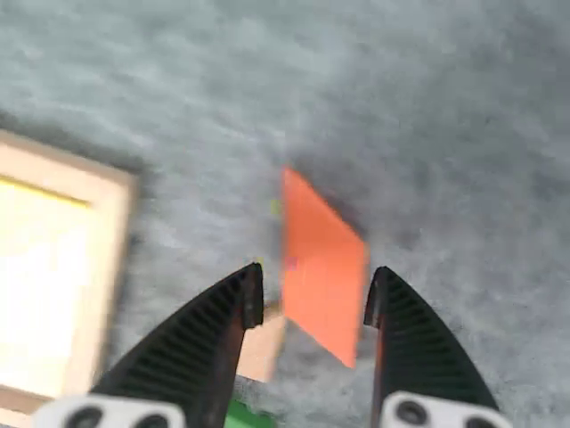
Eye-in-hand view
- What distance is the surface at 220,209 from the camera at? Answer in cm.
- ~13.7 centimeters.
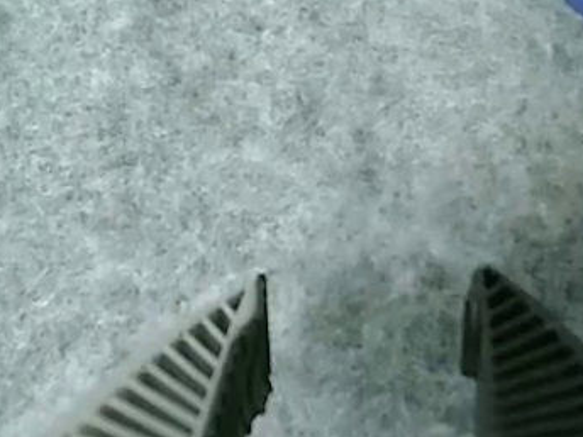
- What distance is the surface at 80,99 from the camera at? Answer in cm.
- ~16.6 centimeters.
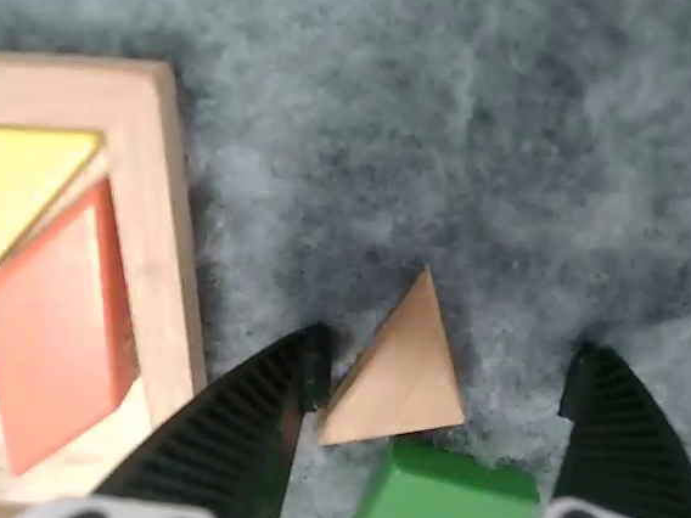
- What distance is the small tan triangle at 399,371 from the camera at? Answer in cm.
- ~11.1 centimeters.
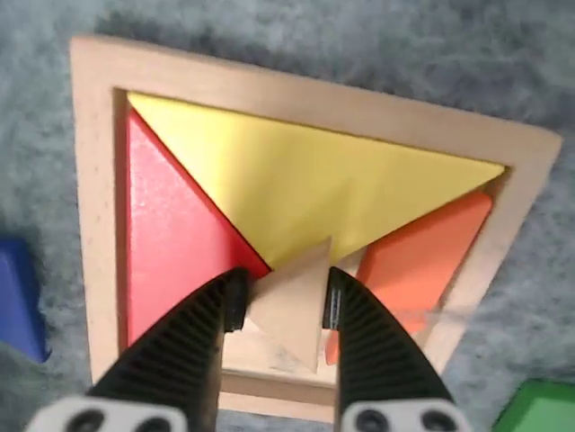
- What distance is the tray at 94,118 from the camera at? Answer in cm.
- ~10.4 centimeters.
